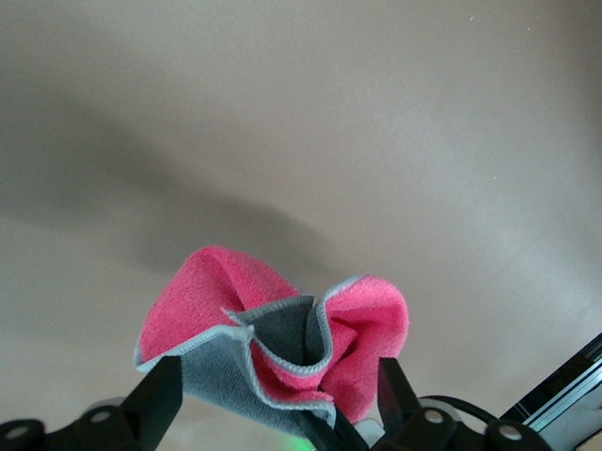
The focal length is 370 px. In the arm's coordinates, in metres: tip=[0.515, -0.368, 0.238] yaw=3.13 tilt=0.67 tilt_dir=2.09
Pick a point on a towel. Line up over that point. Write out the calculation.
Towel: at (266, 352)
Spot straight below the gripper: (281, 367)
Gap right in the picture ≈ -0.005 m
Gap up in the picture ≈ 0.011 m
Picture right, in the arm's axes = (cos(yaw), sin(yaw)) = (cos(3.13), sin(3.13)) = (-1.000, 0.012)
Picture up, in the arm's axes = (-sin(yaw), cos(yaw)) = (-0.012, -1.000)
Move = gap right × picture right + gap up × picture up = -0.005 × (-1.000, 0.012) + 0.011 × (-0.012, -1.000) = (0.005, -0.011) m
Goal = tip + move = (0.515, -0.368) + (0.005, -0.011) = (0.520, -0.379) m
Distance to move = √(0.005² + (-0.011)²) = 0.012 m
Lined up before the move (within 0.02 m)? 0.012 < 0.02, so yes
